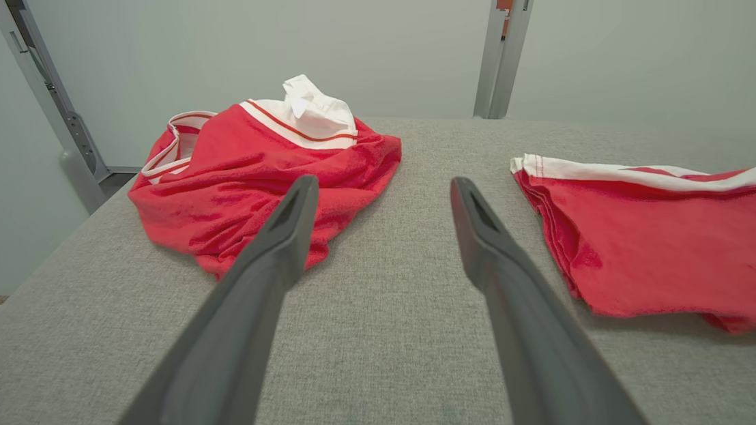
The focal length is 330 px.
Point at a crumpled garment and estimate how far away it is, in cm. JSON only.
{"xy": [258, 187], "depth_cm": 24.0}
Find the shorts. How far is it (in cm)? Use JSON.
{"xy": [675, 241], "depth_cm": 22.0}
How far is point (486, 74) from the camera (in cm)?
71.1
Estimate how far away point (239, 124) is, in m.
0.319
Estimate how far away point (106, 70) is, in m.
0.734
